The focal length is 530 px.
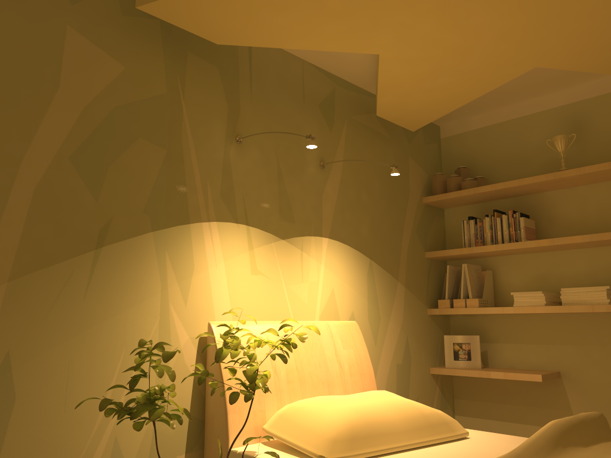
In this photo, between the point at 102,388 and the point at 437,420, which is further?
the point at 437,420

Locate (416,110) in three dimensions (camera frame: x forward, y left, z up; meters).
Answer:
(3.22, -0.68, 0.72)

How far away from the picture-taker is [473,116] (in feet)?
13.0

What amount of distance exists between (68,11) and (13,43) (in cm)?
28

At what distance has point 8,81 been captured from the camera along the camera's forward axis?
6.27ft

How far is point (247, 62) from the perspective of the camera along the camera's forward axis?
277 cm

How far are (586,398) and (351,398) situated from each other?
1.78m

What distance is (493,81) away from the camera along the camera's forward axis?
9.31ft

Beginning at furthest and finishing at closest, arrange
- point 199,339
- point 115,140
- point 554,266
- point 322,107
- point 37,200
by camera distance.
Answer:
point 554,266
point 322,107
point 199,339
point 115,140
point 37,200

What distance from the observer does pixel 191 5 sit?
2.14 m

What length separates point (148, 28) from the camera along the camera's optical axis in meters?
2.36

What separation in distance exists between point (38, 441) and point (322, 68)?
242 centimetres

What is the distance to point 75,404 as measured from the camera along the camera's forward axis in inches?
76.3

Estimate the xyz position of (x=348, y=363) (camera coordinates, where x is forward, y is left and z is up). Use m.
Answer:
(2.81, -0.23, -0.71)

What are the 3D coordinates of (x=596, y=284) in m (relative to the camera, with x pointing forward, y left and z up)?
(3.25, -1.78, -0.34)

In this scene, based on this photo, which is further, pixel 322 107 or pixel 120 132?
pixel 322 107

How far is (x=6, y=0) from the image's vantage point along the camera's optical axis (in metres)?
1.94

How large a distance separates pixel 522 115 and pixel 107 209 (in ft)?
9.49

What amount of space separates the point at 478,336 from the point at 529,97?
1672 mm

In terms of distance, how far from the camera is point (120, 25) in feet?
7.43

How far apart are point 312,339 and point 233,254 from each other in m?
0.61

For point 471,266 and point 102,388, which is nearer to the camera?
point 102,388

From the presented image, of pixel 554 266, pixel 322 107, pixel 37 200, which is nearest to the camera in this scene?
pixel 37 200
